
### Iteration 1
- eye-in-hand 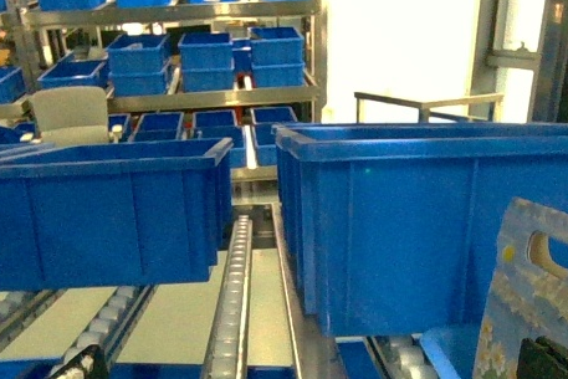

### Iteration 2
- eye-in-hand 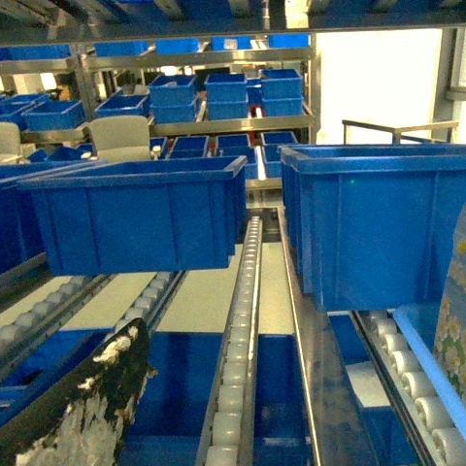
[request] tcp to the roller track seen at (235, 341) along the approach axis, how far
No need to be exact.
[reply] 25 cm
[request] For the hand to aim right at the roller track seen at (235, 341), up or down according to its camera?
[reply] down
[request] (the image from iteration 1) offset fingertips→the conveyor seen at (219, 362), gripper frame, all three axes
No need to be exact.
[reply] left 6 cm, down 26 cm, forward 27 cm
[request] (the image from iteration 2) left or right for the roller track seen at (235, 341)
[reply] left
